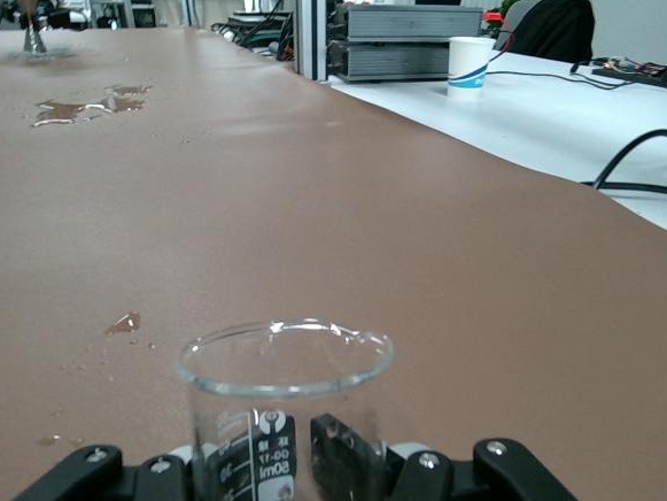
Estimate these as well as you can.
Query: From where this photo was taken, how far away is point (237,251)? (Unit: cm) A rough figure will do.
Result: 27
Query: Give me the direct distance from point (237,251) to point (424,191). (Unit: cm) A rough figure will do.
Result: 16
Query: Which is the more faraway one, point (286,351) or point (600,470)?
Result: point (286,351)
